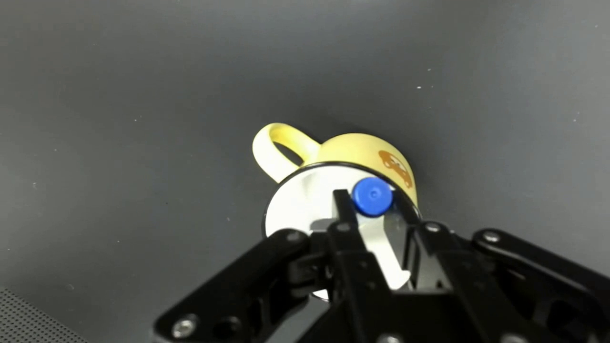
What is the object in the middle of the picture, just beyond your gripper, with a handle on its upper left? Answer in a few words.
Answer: A yellow mug
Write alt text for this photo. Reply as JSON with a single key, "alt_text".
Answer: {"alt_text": "A black robot gripper holding a blue-ended object over a yellow mug with a white interior and a dark rim, on a dark grey surface."}
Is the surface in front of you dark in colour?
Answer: Yes, the surface is dark grey.
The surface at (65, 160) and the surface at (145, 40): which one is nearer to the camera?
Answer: The surface at (145, 40)
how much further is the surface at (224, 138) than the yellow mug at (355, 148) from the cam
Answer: Around 8.3 cm
